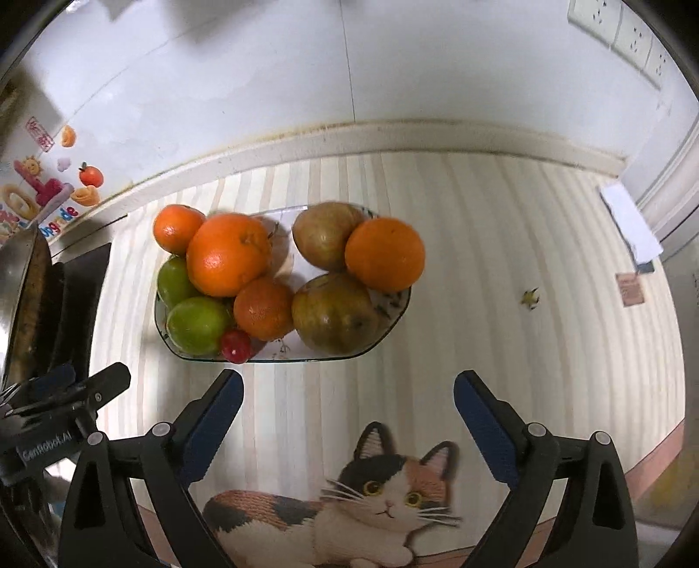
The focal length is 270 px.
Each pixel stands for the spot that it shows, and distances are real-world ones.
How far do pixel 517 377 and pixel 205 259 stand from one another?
1.001 ft

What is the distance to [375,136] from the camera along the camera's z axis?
30.6 cm

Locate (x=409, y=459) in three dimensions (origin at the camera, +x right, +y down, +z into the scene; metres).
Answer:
(0.055, 0.143, 0.203)

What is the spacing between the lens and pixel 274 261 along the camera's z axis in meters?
0.276

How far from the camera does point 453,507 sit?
17.9cm

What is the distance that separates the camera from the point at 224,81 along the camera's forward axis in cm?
21.0

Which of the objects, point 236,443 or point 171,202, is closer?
point 236,443

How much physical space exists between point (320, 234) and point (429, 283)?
0.118 m

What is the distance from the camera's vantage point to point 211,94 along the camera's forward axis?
0.728 feet

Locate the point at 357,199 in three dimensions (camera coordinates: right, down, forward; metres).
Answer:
(0.012, -0.116, 0.304)

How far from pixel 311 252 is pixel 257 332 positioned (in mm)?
79

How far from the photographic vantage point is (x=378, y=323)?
7.91 inches

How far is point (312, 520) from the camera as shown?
18.8 cm

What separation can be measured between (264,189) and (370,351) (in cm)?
24.7

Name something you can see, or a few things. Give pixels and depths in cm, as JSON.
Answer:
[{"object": "plate", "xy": [306, 355], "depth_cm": 21.9}, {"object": "green apple", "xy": [197, 326], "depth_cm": 20.4}, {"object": "small scrap", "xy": [530, 298], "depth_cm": 23.8}]

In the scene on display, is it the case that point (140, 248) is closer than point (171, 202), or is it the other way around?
point (140, 248)

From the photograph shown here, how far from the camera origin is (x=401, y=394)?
0.739 ft

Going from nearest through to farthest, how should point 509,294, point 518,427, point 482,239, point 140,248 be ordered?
point 518,427, point 509,294, point 482,239, point 140,248
